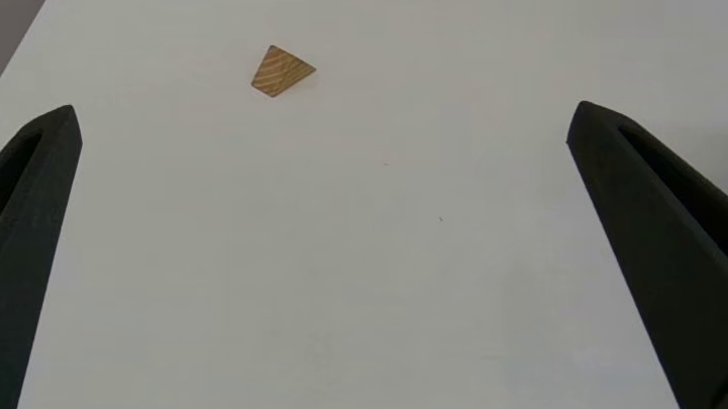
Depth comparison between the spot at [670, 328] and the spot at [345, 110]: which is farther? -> spot at [345, 110]
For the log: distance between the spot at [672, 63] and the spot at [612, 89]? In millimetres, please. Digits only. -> 66
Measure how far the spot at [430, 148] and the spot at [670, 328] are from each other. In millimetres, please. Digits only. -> 344
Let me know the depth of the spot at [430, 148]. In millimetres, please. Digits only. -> 440
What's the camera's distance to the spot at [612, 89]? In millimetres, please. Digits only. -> 496
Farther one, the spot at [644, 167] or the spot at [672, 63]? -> spot at [672, 63]
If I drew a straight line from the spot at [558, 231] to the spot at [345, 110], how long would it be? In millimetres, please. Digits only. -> 165
